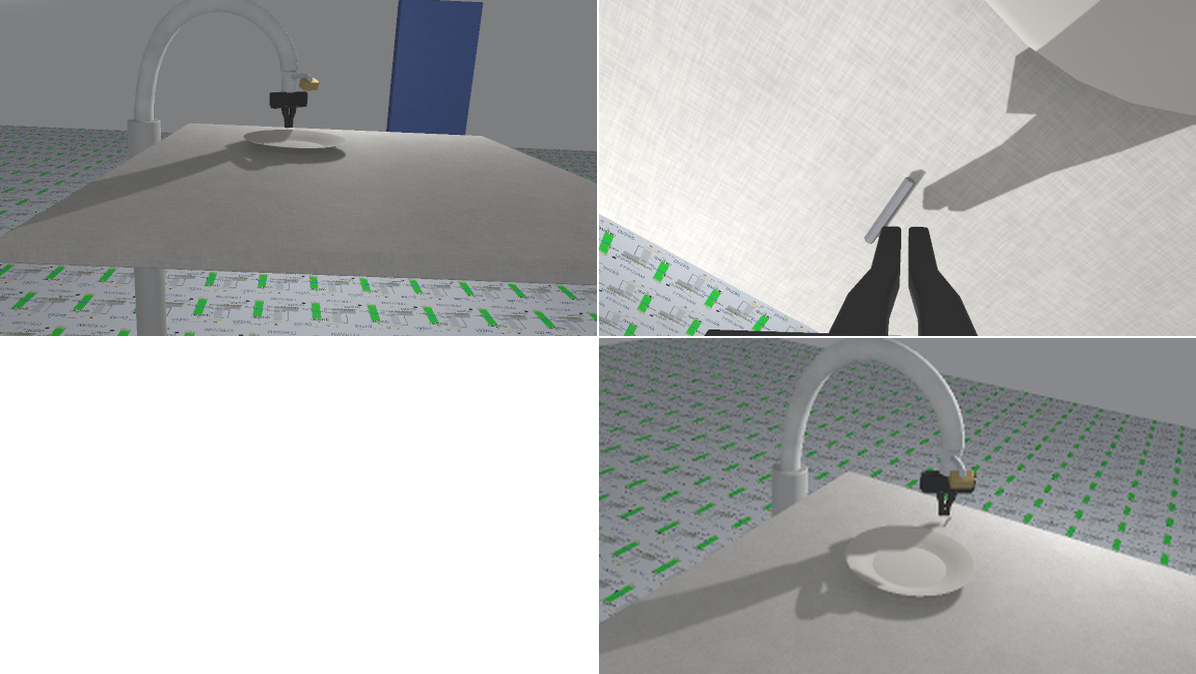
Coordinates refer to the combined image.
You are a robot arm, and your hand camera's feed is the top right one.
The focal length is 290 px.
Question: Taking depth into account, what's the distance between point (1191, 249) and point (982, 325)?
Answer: Around 116 millimeters.

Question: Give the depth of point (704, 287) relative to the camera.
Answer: Around 1232 millimeters.

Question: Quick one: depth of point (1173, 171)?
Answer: Around 135 millimeters.

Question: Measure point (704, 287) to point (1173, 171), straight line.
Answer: Around 1527 millimeters.

